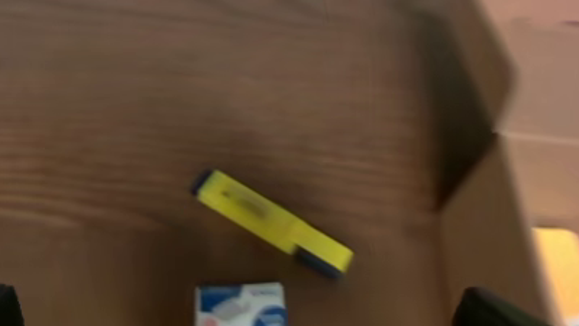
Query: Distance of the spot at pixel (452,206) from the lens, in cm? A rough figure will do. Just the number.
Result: 32
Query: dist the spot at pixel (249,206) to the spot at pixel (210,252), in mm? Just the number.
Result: 41
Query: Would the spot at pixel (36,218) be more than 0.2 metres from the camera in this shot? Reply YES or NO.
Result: YES.
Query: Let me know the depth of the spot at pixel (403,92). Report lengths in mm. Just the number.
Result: 412
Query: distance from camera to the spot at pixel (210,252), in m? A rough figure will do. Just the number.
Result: 0.31
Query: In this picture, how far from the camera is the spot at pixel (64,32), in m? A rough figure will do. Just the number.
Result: 0.41
